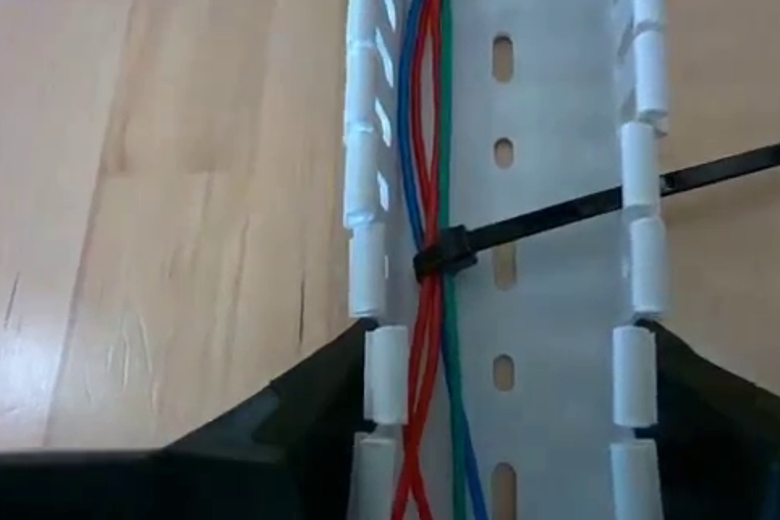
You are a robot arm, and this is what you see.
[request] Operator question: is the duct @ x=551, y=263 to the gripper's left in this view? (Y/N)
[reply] N
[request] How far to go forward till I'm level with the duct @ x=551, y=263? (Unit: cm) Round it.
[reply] ~1 cm
